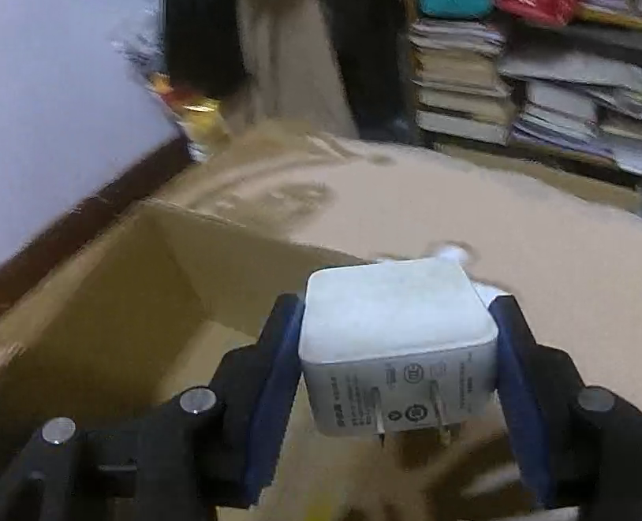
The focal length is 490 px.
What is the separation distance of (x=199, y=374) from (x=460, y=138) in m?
0.926

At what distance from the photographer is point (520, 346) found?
9.3cm

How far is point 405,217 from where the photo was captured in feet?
1.338

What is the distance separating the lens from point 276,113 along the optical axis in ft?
3.708

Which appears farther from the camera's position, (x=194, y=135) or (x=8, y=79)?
(x=194, y=135)

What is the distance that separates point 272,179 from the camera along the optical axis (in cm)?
49.8

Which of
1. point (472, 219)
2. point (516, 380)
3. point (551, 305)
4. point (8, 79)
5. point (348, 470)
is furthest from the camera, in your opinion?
point (8, 79)

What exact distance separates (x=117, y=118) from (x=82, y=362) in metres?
1.052

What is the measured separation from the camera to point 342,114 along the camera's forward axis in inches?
42.37

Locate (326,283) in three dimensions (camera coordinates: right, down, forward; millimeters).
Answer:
(1, 6, 130)

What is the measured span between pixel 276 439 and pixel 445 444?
0.652ft

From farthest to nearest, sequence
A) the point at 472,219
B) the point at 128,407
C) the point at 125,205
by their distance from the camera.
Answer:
1. the point at 125,205
2. the point at 472,219
3. the point at 128,407

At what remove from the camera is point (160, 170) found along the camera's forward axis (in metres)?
1.284

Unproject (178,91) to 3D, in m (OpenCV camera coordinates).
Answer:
(-0.337, -0.374, 1.038)

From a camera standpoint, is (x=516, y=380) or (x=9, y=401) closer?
(x=516, y=380)

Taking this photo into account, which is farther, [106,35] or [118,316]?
[106,35]

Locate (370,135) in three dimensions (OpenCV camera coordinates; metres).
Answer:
(0.119, -0.306, 1.165)

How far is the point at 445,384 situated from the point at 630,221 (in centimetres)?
35.5

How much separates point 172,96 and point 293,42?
309mm

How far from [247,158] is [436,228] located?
0.252 meters

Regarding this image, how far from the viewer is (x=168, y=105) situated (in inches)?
42.15

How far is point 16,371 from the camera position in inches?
8.26

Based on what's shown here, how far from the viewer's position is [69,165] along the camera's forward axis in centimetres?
109.0
